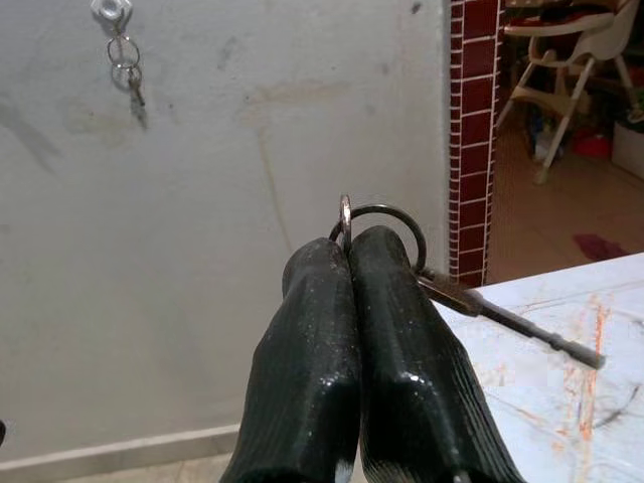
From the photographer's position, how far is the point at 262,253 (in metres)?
0.763

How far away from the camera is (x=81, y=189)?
26.66 inches

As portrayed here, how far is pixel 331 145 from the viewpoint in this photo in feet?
2.202

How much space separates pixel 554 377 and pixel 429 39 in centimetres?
51.8

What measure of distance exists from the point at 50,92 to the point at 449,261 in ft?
2.329

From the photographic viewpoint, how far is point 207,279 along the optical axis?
2.568 feet

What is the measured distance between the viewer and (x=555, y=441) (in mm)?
211

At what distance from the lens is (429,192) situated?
71.5 cm

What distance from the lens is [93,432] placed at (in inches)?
37.67

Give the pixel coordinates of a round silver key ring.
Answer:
(345,216)

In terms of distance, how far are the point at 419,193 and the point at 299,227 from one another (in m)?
0.221

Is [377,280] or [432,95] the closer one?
[377,280]

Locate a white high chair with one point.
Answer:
(564,70)

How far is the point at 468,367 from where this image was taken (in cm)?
6.3

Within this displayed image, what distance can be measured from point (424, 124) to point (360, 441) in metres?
0.648

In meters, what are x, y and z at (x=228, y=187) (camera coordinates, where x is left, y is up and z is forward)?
(0.157, 0.085, 0.697)

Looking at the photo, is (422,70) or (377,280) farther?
(422,70)

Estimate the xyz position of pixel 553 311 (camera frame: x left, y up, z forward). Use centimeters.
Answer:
(-16.4, -5.2, 28.4)

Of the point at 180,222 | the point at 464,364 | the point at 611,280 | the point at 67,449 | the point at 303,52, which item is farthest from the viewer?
the point at 67,449

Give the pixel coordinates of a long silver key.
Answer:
(503,317)
